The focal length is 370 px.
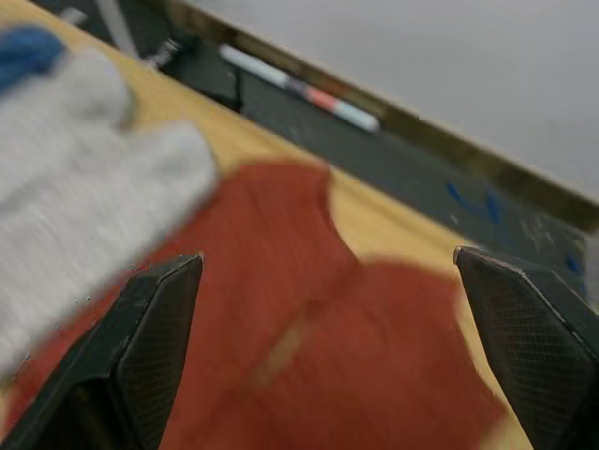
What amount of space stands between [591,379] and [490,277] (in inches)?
1.27

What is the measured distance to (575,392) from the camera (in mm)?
60

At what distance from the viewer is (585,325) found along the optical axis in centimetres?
6.2

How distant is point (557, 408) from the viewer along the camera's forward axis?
0.065m

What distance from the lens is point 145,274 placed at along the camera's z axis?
0.081 metres

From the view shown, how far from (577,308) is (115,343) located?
0.082 meters

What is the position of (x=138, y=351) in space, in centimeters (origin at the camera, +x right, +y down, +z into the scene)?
(-2.8, 2.3, 6.4)

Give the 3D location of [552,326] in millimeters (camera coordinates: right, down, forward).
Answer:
(46, 19, 65)

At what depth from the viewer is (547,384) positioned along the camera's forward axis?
0.221ft

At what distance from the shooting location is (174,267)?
86mm

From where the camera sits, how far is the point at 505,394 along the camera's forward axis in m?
0.081

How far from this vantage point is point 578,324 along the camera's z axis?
0.062 m

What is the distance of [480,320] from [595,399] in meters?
0.036

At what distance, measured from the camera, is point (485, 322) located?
91 millimetres

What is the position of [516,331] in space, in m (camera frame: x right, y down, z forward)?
(0.046, 0.023, 0.076)
